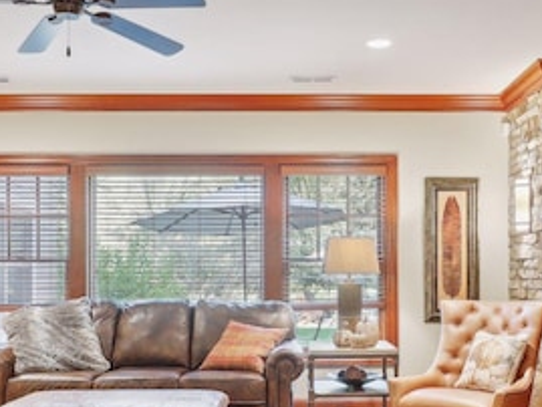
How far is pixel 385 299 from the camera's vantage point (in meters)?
5.99

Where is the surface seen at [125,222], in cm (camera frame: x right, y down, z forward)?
(-121, 17, 613)

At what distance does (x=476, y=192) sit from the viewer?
19.8 feet

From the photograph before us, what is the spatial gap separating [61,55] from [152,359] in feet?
7.25

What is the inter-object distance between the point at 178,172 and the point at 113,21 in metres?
2.52

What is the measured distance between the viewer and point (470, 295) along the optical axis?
5.91m

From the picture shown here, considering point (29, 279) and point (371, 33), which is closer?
point (371, 33)

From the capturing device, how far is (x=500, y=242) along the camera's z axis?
19.6 ft

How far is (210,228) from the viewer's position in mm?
6093

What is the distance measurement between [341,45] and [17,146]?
2.93 m

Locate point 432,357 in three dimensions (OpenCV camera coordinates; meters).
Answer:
(1.33, 1.28, 5.86)

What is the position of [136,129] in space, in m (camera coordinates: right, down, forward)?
(-1.11, -0.59, 6.17)

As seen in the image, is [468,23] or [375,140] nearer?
[468,23]

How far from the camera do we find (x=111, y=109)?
243 inches

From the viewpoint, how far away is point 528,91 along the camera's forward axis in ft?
18.2

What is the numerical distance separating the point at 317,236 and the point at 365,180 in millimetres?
621

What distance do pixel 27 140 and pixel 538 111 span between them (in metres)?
4.05

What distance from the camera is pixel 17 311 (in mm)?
5521

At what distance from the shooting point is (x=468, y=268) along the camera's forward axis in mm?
5950

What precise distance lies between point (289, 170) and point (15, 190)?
7.50 ft

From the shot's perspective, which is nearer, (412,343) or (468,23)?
(468,23)
